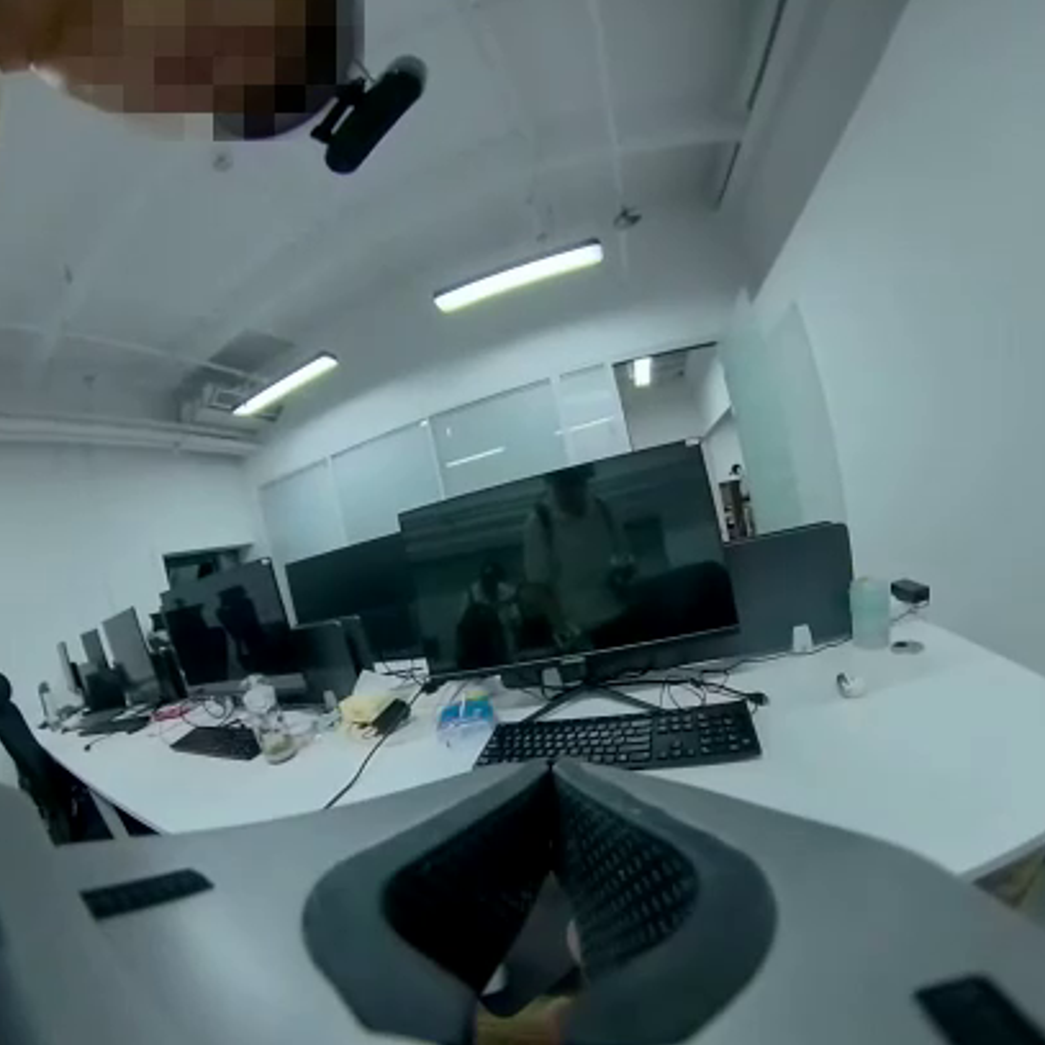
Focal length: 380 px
Along its longest axis, how long is the monitor @ x=586, y=561? -> About 0.592m.
What does the monitor @ x=586, y=561 measure across? -> About 0.347m.
What is the distance between the camera and the monitor @ x=586, y=561? -> About 0.696m.
